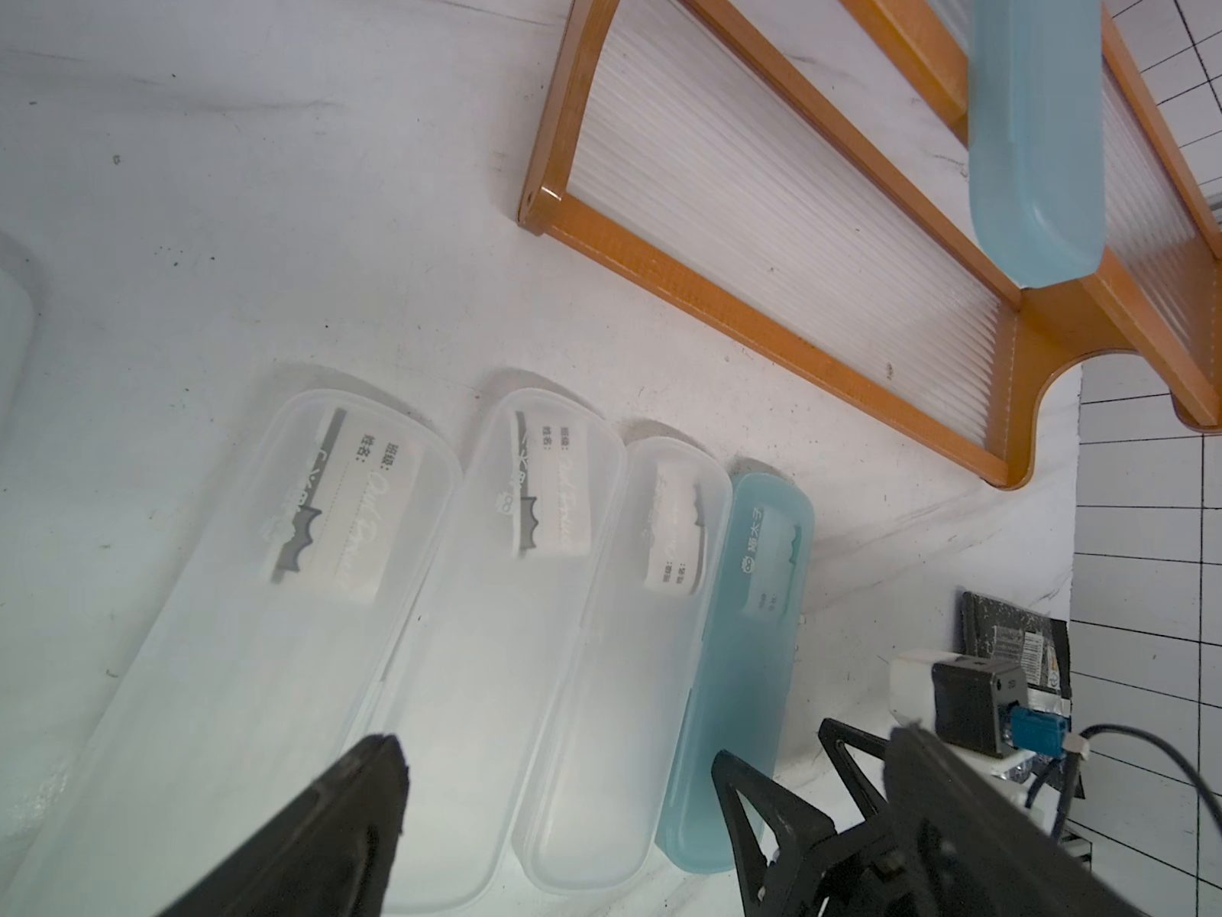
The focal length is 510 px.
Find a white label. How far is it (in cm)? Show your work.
Pixel: (551, 466)
Edges: (548, 409), (552, 556)
Size in pixels = sqrt((552 - 548)**2 + (556 - 409)**2) = 147 px
Real size ~ 7.1 cm
Distance = focal length * real size / size in pixels = 510 * 7.1 / 147 = 24.6 cm
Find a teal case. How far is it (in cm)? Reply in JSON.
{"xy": [745, 670], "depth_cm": 31.5}
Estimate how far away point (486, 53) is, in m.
0.252
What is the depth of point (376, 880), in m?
0.082
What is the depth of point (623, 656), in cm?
28.3
